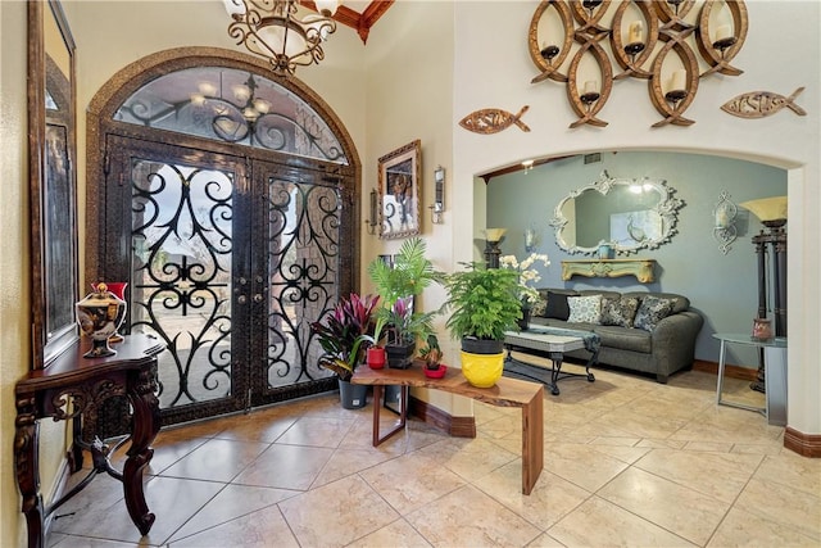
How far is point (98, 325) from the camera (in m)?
1.66
